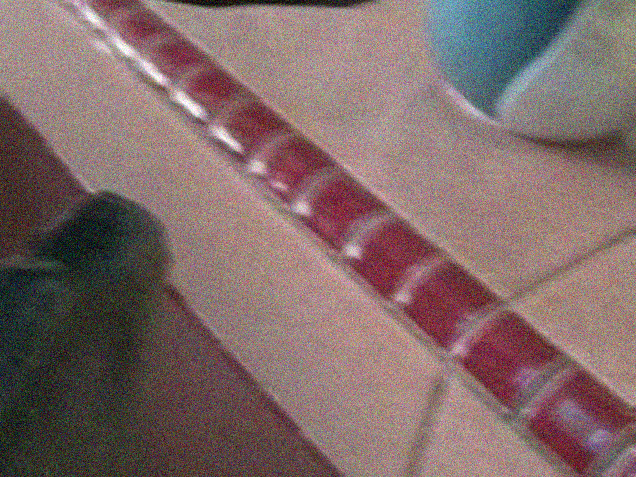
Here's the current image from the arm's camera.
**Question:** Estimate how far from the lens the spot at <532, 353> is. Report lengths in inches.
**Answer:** about 7.2 in

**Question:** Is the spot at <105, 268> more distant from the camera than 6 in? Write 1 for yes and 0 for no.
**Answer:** 0

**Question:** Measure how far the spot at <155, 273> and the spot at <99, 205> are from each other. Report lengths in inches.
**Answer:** about 0.4 in

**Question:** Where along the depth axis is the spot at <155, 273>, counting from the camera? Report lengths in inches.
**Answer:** about 3.9 in

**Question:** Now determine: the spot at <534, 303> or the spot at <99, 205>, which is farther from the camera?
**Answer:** the spot at <534, 303>

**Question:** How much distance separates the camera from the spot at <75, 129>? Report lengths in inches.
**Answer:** about 12.1 in

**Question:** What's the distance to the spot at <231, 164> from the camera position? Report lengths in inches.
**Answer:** about 9.0 in

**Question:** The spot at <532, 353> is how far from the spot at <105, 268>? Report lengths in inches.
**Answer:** about 4.7 in

